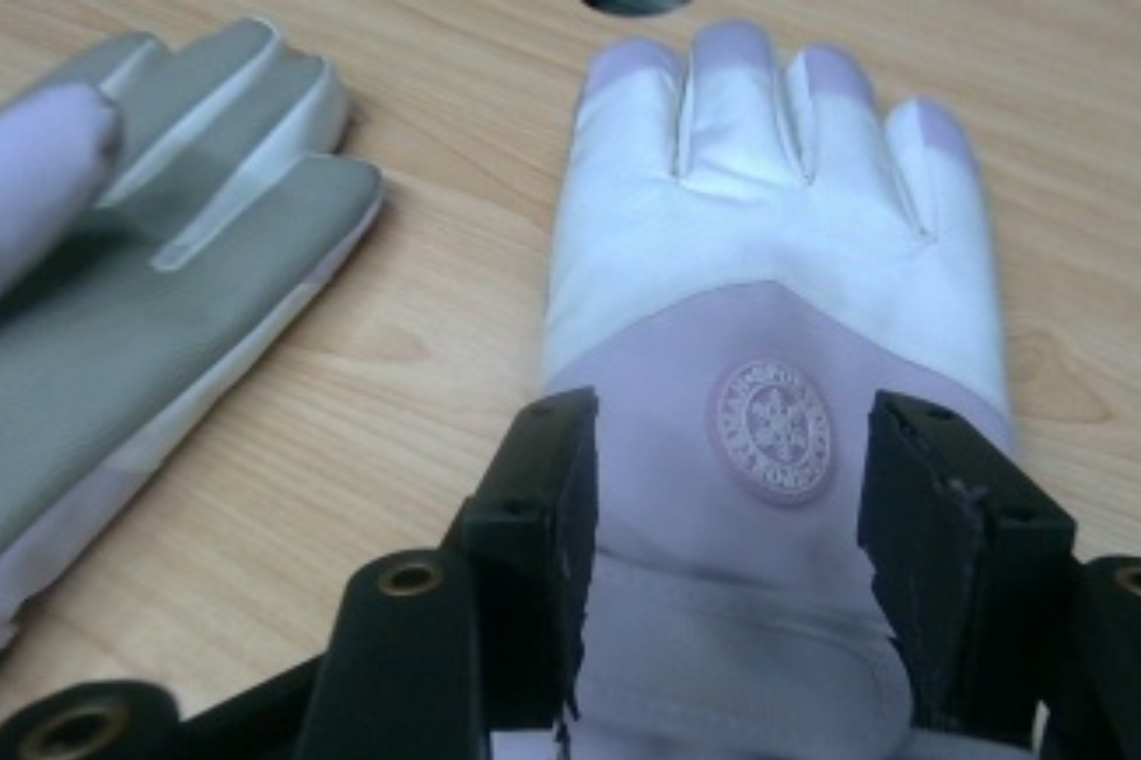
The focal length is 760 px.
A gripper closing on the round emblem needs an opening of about 1.9 cm.
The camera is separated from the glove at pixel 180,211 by 19.8 cm.
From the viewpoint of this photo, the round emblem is 12.8 cm away.
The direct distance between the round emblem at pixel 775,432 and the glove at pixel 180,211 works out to 17.0 cm.
